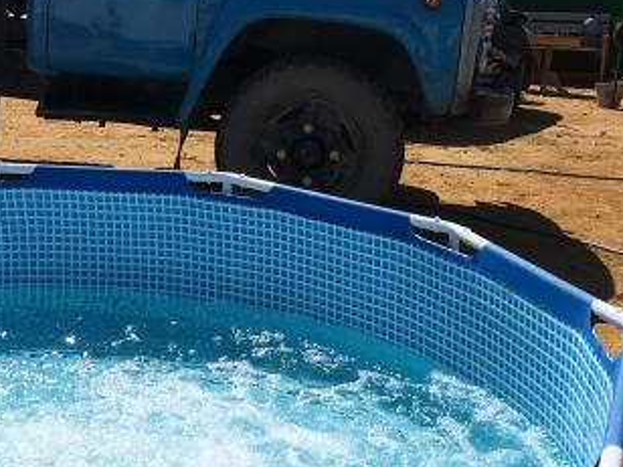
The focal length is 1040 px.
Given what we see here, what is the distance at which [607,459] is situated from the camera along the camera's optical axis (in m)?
2.27

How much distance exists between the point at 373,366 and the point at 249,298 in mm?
1030

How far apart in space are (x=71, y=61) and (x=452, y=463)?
393cm

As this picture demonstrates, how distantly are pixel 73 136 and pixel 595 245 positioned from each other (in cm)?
500

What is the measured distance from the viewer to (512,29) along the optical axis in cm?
959

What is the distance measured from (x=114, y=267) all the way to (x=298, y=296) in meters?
1.12

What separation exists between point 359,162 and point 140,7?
173 cm

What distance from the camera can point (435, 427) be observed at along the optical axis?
454cm

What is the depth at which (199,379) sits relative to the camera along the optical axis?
4.85 meters

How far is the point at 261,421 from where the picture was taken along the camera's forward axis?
445 cm

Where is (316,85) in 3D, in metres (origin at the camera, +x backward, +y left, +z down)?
(-6.50, -0.03, -0.91)

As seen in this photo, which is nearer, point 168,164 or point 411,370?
point 411,370

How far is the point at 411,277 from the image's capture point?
5.31 m

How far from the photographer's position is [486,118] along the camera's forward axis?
6.84m

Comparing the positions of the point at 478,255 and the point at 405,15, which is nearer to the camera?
the point at 478,255

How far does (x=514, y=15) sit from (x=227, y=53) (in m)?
6.62

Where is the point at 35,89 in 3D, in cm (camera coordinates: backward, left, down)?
(-715, 193, -101)

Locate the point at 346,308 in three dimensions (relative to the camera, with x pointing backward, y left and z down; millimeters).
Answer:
(-5646, -183, 400)

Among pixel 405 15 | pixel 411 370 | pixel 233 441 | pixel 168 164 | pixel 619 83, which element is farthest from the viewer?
pixel 619 83

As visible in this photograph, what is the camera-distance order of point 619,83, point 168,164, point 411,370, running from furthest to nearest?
1. point 619,83
2. point 168,164
3. point 411,370

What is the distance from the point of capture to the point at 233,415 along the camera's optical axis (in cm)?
448

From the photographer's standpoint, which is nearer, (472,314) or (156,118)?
(472,314)

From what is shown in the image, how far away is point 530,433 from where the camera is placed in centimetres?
449
